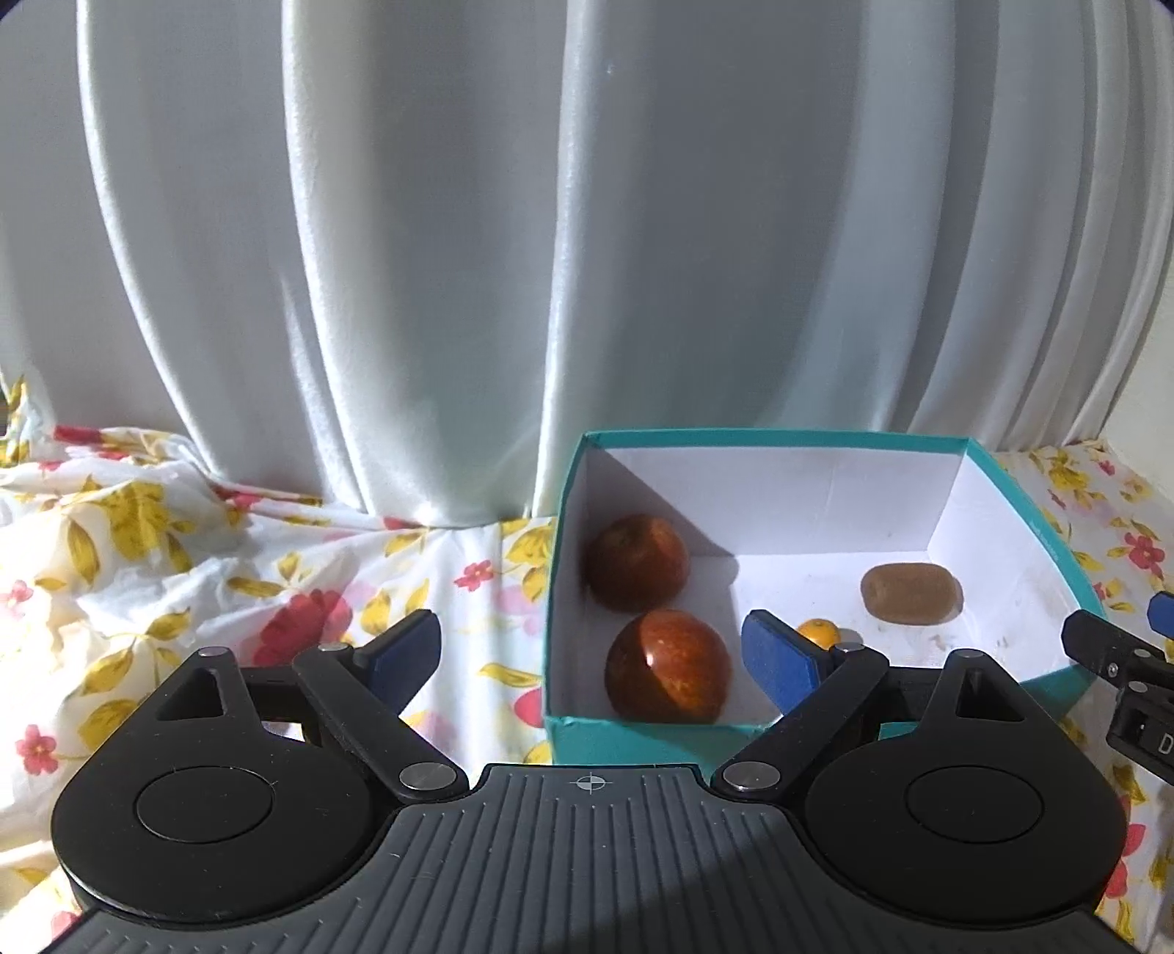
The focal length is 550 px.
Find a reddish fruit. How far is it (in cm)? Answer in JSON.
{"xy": [637, 564], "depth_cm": 34.0}
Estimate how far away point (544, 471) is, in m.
0.417
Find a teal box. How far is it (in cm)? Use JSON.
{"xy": [780, 518], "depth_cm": 38.0}
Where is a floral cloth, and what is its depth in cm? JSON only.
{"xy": [132, 558], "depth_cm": 29.2}
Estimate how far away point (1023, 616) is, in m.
0.261
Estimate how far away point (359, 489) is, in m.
0.425
